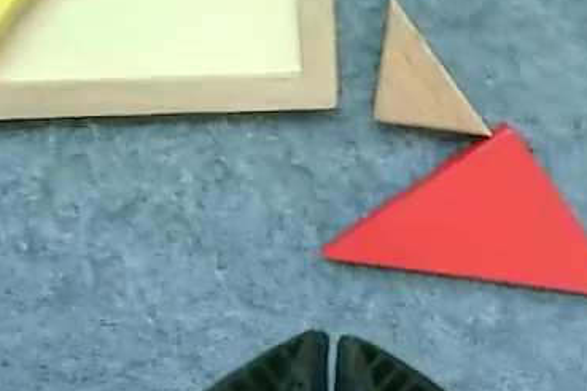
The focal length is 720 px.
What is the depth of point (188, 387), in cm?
24.7
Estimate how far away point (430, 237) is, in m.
0.22
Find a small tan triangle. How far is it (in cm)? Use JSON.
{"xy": [415, 88], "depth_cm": 19.9}
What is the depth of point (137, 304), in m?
0.24
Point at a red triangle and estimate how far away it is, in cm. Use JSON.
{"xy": [482, 220], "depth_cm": 21.3}
